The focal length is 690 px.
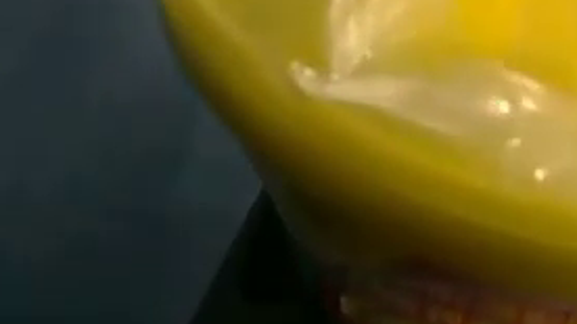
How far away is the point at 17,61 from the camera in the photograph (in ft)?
1.045

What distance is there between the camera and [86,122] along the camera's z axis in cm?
29.6

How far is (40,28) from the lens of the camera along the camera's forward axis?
330 mm

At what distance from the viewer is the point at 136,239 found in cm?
26.3

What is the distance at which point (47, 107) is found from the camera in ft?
0.992

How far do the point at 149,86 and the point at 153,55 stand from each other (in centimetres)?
1.8

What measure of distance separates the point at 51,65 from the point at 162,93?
0.050 metres

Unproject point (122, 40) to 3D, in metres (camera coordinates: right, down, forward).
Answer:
(-0.071, -0.054, 0.321)

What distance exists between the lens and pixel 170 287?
251 mm

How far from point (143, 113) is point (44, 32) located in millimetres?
68

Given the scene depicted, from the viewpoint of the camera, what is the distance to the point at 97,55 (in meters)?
0.317

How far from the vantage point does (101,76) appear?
310 millimetres

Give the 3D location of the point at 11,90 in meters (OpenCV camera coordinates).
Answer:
(-0.110, -0.030, 0.309)

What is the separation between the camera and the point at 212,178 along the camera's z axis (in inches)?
10.84

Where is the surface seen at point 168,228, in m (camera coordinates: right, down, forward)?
(-0.041, 0.024, 0.265)
